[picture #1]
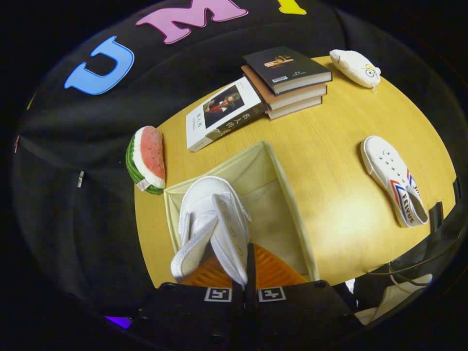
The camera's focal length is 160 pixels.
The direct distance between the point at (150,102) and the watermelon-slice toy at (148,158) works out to 35 centimeters.
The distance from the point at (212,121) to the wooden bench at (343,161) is 36 centimeters.
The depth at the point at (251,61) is 37 centimeters.
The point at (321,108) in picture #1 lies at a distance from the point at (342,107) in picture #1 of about 7 centimeters.
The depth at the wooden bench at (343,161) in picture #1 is 30 centimeters.
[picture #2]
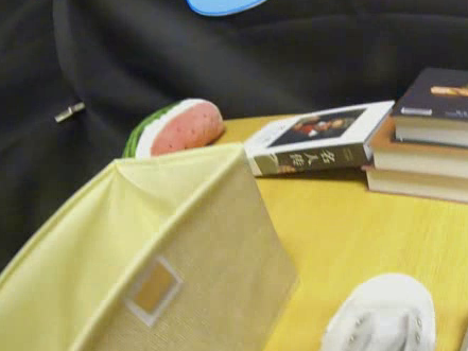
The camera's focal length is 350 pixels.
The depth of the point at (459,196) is 37 centimeters.
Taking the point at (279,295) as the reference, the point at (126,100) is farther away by 81 centimeters.
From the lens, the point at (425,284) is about 28 centimeters away.
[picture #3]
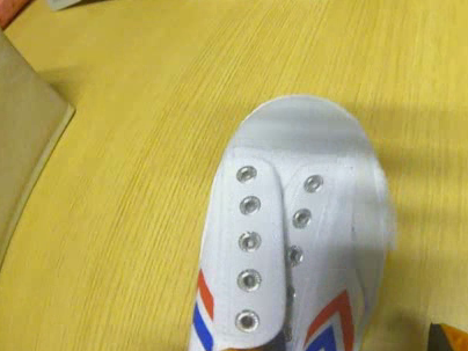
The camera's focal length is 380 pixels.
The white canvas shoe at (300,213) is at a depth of 17 centimeters.
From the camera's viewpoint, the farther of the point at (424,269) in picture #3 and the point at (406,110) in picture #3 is the point at (406,110) in picture #3.
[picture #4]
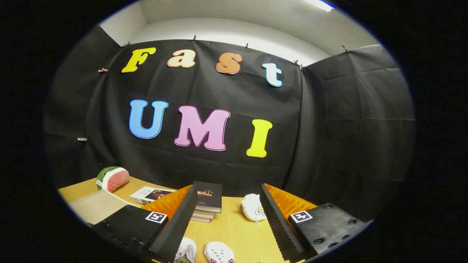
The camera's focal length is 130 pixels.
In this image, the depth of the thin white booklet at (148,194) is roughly 47 centimeters.
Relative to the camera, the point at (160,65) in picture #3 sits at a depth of 33 centimeters.
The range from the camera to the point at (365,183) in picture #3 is 17 centimeters.
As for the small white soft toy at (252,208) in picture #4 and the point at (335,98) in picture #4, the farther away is the point at (335,98) in picture #4.
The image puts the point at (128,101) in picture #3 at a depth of 32 centimeters.
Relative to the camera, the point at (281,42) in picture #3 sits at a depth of 30 centimeters.
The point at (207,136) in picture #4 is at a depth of 88 centimeters.
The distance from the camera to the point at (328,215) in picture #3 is 16 centimeters.
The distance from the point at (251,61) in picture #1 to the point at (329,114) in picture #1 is 30 centimeters.
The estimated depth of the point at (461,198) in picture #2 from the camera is 37 centimeters.
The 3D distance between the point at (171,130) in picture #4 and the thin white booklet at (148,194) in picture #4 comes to 52 centimeters.
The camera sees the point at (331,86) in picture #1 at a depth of 36 centimeters.
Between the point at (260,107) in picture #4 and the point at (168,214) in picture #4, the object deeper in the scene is the point at (260,107) in picture #4.
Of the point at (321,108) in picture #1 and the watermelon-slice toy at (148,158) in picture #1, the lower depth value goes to the point at (321,108) in picture #1.
